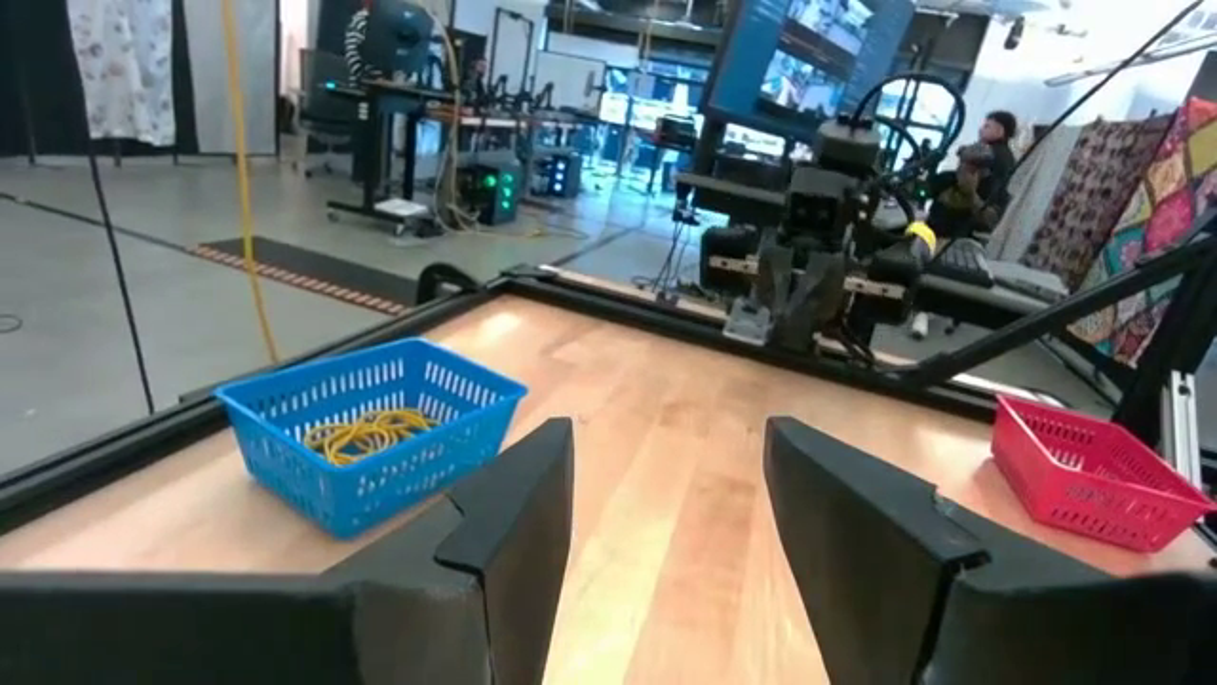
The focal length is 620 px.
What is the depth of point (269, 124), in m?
5.616
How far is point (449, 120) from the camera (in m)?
4.573
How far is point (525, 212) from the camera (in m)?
5.550
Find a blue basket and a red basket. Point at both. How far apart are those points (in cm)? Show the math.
Blue basket: at (404, 373), depth ≈ 45.5 cm
Red basket: at (1096, 486), depth ≈ 45.6 cm
Gap in the image plane ≈ 52.3 cm
Depth gap = 45.6 − 45.5 = 0.1 cm
Straight-line distance = √(gap in the image plane² + depth gap²) = √(52.3² + 0.1²) = 52.3 cm
